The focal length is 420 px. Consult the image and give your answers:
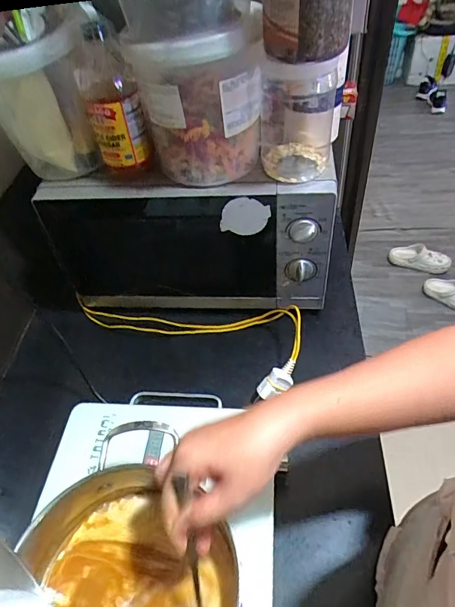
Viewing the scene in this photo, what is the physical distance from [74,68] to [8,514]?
592 millimetres

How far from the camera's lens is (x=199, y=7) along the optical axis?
45.9 cm

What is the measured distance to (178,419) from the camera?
57.0cm

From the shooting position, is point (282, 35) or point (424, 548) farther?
point (282, 35)

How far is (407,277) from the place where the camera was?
1818mm

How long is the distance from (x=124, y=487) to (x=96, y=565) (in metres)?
0.076

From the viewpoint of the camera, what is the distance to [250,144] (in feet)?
1.891

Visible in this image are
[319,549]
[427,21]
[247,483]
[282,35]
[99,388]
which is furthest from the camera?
[427,21]

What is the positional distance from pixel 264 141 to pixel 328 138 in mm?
109

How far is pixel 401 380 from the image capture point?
36.5 centimetres

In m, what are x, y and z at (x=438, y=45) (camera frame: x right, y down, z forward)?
(1.122, -1.371, 2.243)

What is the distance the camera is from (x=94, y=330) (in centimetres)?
72.7

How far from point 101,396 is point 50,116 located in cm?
40.5

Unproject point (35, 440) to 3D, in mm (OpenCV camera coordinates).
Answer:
(-285, 203, 626)

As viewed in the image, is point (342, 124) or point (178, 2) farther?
point (342, 124)

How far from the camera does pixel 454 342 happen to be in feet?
1.251

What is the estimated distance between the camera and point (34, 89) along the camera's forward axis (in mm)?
546

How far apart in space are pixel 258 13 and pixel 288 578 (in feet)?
2.252

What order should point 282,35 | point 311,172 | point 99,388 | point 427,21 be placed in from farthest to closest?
point 427,21 > point 99,388 > point 311,172 > point 282,35

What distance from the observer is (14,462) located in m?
0.600

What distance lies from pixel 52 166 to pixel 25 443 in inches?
16.23

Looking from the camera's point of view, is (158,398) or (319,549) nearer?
(319,549)

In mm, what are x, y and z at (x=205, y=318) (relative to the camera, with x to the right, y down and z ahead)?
(-40, 26, 753)
